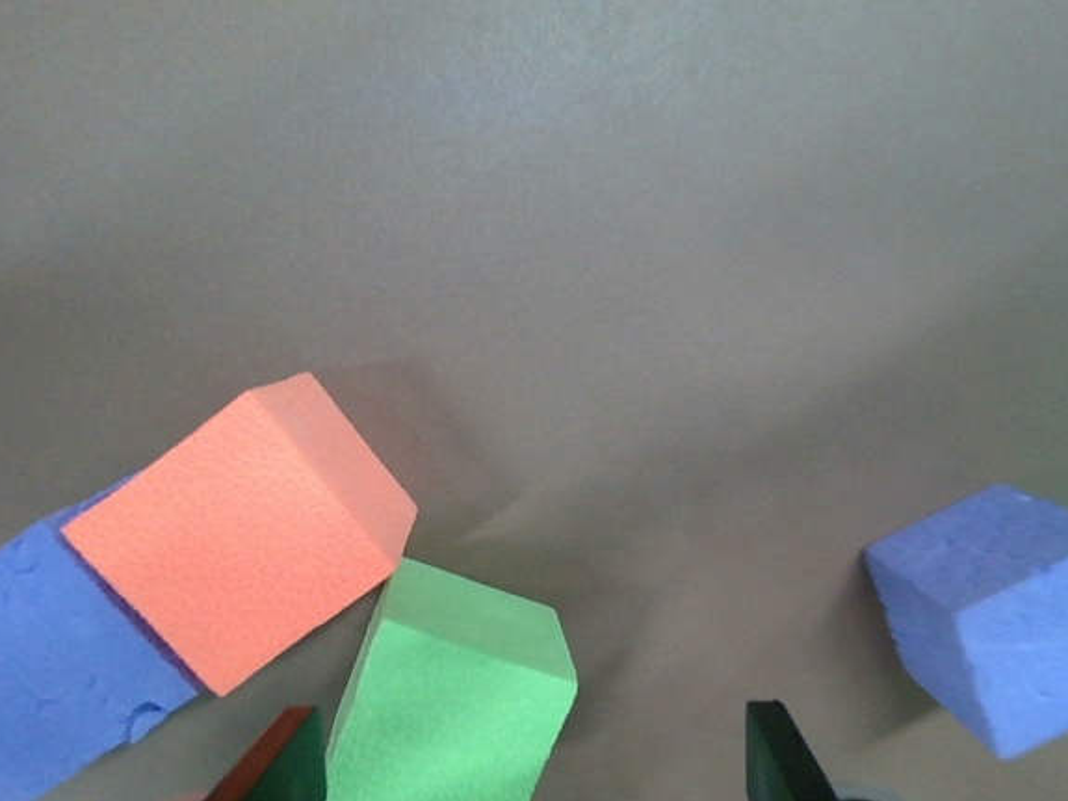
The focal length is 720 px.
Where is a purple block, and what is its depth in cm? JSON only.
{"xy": [60, 658], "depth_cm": 18.4}
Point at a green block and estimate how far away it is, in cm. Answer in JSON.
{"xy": [452, 714], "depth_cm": 19.9}
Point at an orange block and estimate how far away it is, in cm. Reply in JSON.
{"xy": [236, 528], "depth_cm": 18.0}
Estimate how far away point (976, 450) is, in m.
0.27
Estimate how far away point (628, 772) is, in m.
0.28
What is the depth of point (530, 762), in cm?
20.5
